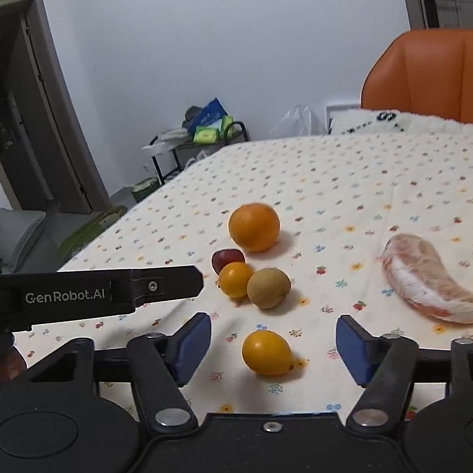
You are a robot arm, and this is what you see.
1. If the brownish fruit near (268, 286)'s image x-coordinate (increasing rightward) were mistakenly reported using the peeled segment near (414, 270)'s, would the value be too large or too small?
too large
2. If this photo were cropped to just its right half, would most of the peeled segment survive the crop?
yes
